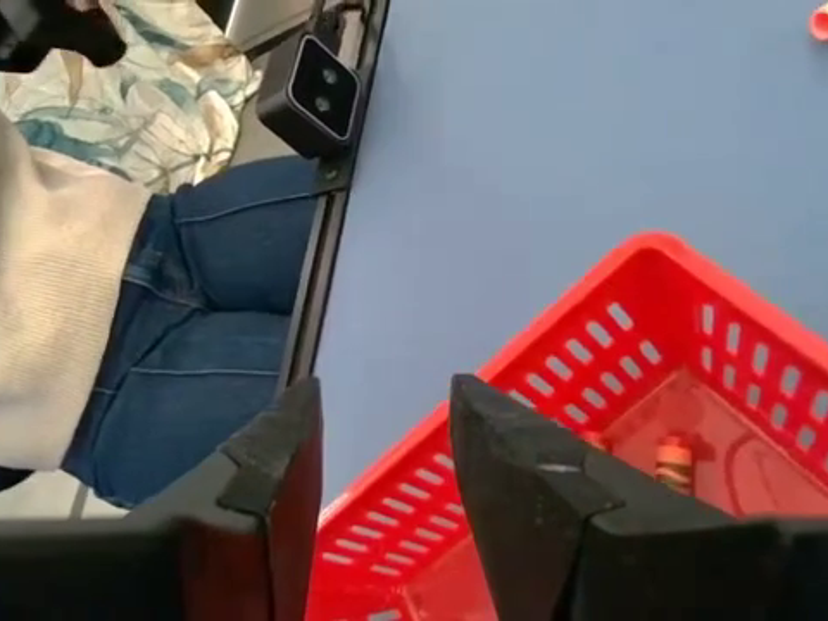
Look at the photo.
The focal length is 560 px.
I need to line up with the red tray at pixel (682, 397). How far sideways?
(a) left by 9 centimetres (b) right by 9 centimetres
b
Estimate the camera's range to the red tray at pixel (682, 397).
(a) 50 centimetres (b) 29 centimetres (c) 17 centimetres (d) 10 centimetres
c
